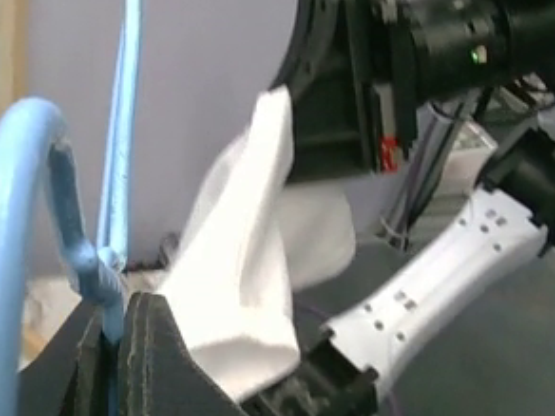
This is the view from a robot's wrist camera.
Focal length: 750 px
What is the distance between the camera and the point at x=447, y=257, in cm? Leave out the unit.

61.9

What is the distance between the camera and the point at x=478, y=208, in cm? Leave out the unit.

63.2

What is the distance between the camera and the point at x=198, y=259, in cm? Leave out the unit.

33.6

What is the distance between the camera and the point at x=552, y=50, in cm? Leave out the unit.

40.8

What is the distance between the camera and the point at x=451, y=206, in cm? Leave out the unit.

101.6

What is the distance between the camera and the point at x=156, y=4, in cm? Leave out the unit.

66.4

